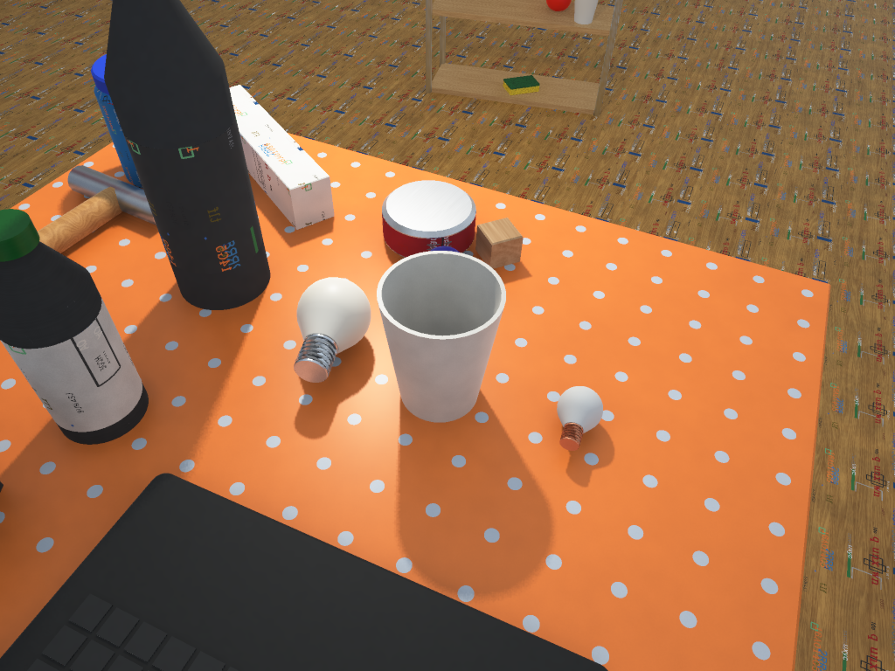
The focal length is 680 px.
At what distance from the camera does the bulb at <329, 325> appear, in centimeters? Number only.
48.7
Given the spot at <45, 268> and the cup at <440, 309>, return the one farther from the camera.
cup at <440, 309>
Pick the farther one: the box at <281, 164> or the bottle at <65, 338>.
box
